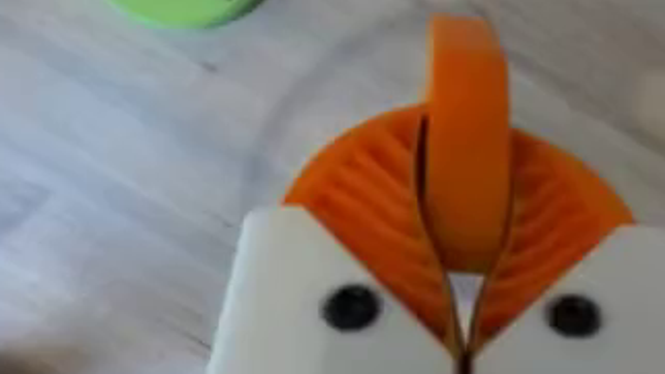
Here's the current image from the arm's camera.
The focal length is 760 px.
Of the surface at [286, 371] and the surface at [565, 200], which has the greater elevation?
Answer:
The surface at [286, 371]
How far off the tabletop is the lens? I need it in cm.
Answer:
35.3cm
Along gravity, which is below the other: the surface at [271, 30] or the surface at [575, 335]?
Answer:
The surface at [271, 30]
